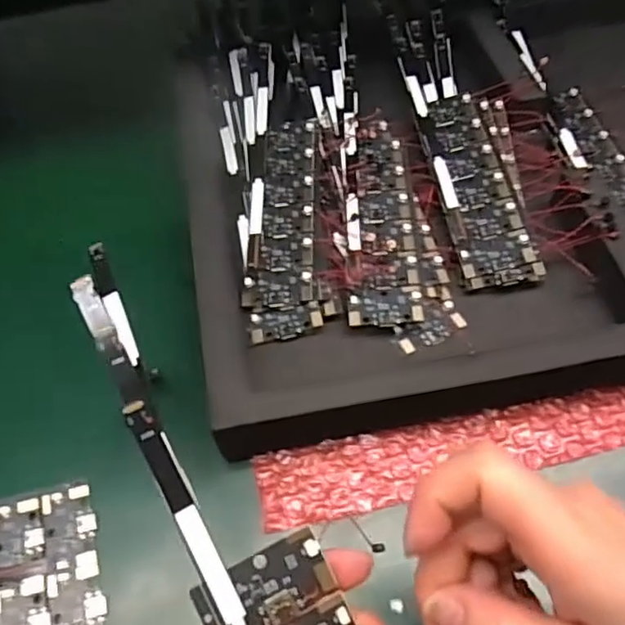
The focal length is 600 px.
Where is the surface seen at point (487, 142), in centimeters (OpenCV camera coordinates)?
(10.2, -10.0, 35.2)

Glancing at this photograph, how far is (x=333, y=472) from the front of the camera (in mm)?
279

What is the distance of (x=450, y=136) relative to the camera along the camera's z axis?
0.360 m

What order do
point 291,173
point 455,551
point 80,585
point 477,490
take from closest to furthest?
point 477,490
point 455,551
point 80,585
point 291,173

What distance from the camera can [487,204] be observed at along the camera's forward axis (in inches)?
13.02

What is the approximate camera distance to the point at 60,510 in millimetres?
274

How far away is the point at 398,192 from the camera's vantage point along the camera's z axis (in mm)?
340

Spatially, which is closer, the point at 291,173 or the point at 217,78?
the point at 291,173

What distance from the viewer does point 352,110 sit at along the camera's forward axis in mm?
382

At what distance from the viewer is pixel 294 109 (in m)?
0.406

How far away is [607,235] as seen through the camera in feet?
0.993

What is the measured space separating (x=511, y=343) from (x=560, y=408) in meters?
0.038

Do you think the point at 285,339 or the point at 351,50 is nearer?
the point at 285,339

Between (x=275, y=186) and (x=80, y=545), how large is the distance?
0.210m

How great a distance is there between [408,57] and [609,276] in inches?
7.76

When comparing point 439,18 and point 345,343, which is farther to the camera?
point 439,18

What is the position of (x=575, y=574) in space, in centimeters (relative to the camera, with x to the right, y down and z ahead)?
(6.2, 6.1, 14.1)

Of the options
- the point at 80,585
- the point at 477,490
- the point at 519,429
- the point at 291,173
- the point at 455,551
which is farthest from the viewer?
the point at 291,173

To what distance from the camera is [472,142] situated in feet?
1.163

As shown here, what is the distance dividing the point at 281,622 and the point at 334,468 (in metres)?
0.106

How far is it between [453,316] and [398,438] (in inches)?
2.72

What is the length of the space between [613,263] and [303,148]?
0.182 m

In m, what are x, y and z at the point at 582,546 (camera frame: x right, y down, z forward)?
(0.064, 0.055, 0.141)
